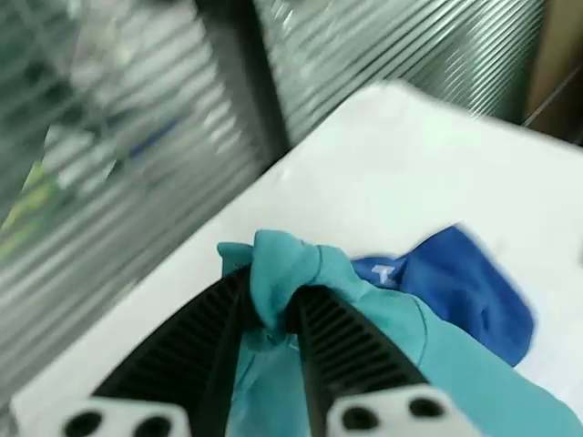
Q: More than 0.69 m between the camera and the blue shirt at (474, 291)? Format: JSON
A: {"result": false}
